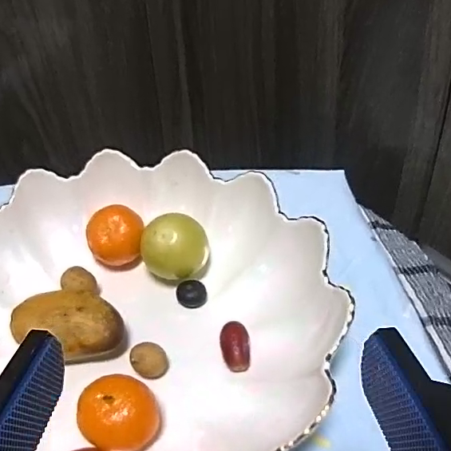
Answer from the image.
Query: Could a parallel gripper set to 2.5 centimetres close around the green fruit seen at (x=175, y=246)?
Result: no
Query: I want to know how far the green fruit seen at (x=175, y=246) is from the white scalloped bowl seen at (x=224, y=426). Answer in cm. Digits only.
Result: 12.6
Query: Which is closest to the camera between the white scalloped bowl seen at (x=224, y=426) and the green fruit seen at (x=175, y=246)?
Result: white scalloped bowl
